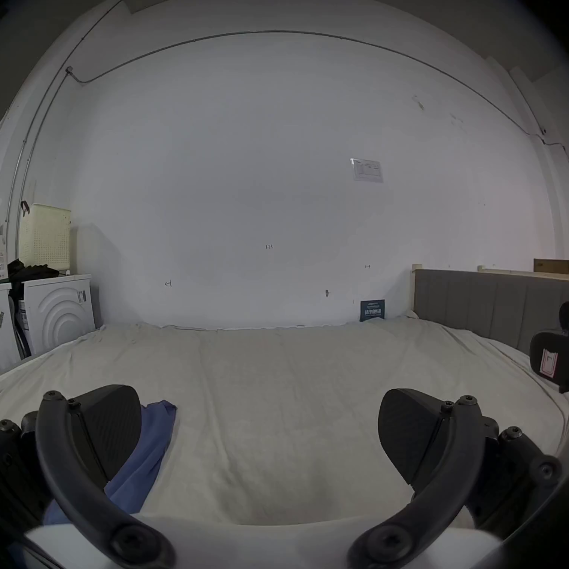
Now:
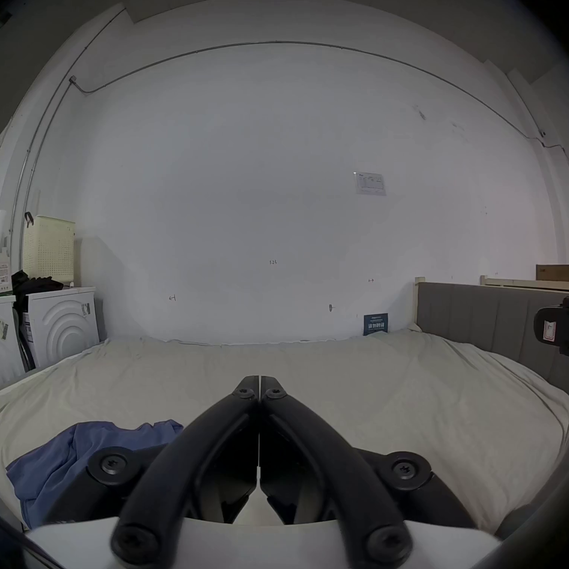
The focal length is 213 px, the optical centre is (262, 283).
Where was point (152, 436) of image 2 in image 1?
[145, 417]
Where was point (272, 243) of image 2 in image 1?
[268, 228]
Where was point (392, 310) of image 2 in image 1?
[389, 297]
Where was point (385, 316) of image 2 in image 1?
[381, 302]
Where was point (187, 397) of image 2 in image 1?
[181, 379]
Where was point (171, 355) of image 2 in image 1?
[166, 340]
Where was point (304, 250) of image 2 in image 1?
[301, 236]
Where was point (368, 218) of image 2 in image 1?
[365, 204]
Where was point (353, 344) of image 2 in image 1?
[350, 329]
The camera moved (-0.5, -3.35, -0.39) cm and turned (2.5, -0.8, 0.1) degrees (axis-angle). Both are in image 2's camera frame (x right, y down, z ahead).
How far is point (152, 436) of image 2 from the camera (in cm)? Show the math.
In image 1: (145, 417)
Lens distortion: too large to triangulate
Depth by eye ≈ 35.9 cm
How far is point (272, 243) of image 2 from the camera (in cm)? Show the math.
In image 1: (268, 228)
Lens distortion: small
Without the rotation = (268, 228) rotated by (-2.5, 0.8, -0.1) degrees = (271, 238)
Shift in y = 238 - 243 = -5 px, too small to triangulate
Depth by eye ≈ 122.5 cm
